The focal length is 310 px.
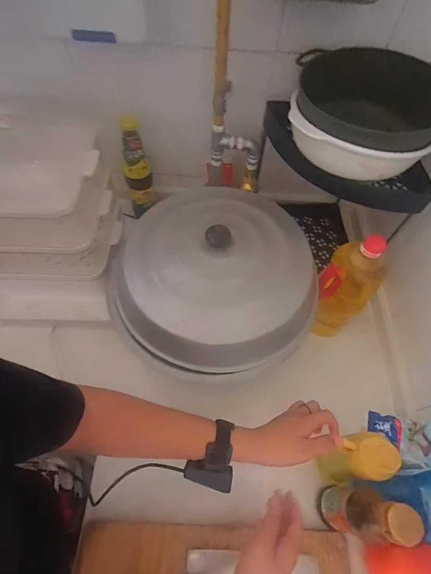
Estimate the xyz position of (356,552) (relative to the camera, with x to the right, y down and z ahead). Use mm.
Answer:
(248, 469, 555)

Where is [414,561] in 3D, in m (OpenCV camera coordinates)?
(0.292, 0.403, 0.462)

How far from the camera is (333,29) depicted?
1.820 feet

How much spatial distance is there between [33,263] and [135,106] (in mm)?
381

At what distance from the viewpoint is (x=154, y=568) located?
49.1 centimetres

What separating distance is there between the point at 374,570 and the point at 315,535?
0.090 meters

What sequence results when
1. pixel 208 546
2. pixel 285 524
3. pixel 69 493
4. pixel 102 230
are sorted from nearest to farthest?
1. pixel 285 524
2. pixel 208 546
3. pixel 69 493
4. pixel 102 230

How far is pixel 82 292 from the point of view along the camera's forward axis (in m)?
0.697

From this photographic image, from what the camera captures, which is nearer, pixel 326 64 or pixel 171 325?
pixel 171 325

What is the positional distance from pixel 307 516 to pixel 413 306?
0.460 meters

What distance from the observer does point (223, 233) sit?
0.508 m

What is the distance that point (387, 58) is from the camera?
0.521m

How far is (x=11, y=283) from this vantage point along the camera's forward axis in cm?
66.5

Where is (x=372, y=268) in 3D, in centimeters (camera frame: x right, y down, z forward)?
(27.2, -3.3, 54.6)

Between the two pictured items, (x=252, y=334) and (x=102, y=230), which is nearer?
(x=252, y=334)

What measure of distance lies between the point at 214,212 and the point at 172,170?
1.123 feet

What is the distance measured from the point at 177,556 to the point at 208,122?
80.9 centimetres

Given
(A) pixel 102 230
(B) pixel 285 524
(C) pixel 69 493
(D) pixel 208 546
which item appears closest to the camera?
(B) pixel 285 524

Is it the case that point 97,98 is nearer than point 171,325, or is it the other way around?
point 171,325

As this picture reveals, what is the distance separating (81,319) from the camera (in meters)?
0.682

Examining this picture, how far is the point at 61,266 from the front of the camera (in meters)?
0.652

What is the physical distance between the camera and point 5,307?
660mm
